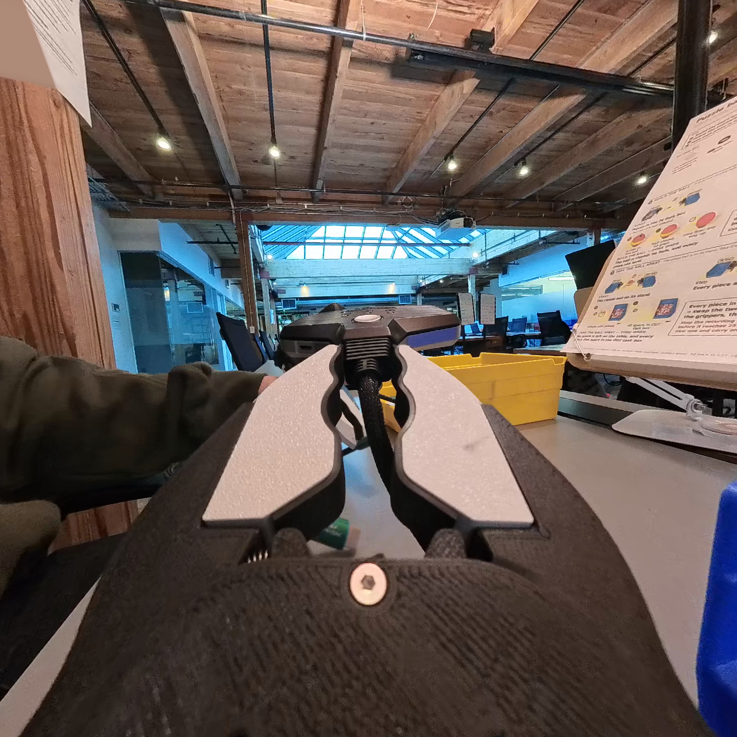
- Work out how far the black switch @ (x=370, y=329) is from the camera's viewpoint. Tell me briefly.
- The camera sees the black switch @ (x=370, y=329) at a depth of 140 mm.
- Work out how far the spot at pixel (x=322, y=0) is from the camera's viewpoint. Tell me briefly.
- The camera sees the spot at pixel (x=322, y=0) at a depth of 2414 mm.
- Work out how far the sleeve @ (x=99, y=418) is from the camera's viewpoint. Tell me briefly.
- The camera sees the sleeve @ (x=99, y=418) at a depth of 331 mm.
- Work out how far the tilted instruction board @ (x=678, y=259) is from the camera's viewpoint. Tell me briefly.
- The camera sees the tilted instruction board @ (x=678, y=259) at a depth of 403 mm.
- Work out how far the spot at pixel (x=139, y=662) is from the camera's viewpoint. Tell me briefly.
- The camera sees the spot at pixel (x=139, y=662) at a depth of 42 mm.
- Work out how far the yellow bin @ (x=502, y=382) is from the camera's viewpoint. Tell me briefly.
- The camera sees the yellow bin @ (x=502, y=382) at a depth of 464 mm.
